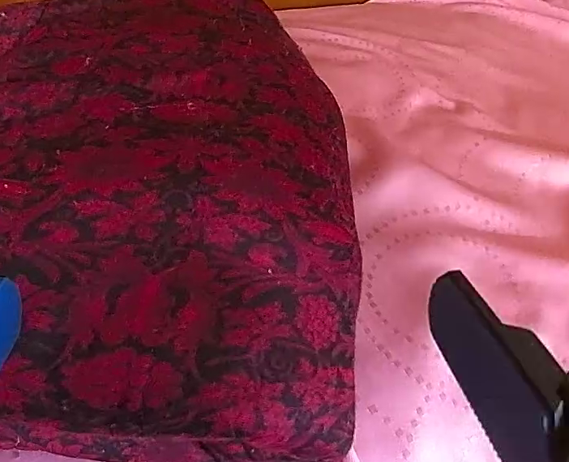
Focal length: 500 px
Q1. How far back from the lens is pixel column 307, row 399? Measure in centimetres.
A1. 13.7 cm

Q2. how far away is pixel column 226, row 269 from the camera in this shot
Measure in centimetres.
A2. 14.2 cm

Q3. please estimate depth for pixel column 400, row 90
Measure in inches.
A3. 16.9 in

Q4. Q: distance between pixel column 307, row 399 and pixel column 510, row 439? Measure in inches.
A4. 2.5 in

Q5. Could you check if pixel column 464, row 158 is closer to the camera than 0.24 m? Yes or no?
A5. no

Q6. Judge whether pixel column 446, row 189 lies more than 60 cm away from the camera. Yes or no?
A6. no

